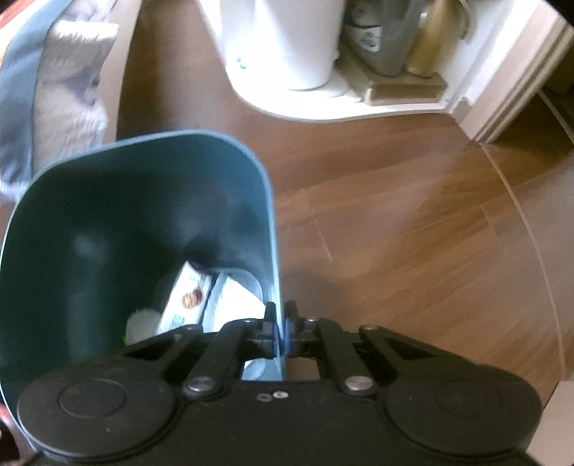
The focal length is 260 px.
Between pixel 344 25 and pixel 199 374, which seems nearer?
pixel 199 374

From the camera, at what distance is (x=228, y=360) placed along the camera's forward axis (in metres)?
0.067

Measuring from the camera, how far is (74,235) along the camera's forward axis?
166mm

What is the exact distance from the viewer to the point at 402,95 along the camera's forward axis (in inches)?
18.87

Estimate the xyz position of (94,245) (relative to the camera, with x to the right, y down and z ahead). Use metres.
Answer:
(-0.162, -0.002, 0.187)

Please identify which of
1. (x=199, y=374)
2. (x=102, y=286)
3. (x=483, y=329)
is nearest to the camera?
(x=199, y=374)

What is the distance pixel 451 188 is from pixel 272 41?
46.0cm

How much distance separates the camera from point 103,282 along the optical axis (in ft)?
0.675

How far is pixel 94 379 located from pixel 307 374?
1.123 ft

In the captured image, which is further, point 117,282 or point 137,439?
point 117,282

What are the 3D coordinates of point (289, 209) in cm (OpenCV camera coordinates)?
(1.2, -6.2, 42.0)

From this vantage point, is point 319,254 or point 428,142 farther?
point 428,142

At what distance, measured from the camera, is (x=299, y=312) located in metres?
0.369

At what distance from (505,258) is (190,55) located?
923mm

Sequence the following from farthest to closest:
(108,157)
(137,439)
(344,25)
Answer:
1. (344,25)
2. (108,157)
3. (137,439)

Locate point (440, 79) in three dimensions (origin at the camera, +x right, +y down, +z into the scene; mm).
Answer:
(387, -411, 460)

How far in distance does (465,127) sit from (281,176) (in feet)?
1.674

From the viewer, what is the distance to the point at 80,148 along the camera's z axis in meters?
0.173

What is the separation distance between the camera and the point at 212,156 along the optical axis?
5.74 inches

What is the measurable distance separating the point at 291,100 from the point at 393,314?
44.8 cm

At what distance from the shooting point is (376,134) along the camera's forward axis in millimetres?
483

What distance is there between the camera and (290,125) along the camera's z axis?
0.477 metres

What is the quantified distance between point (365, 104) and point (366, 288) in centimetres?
39.2
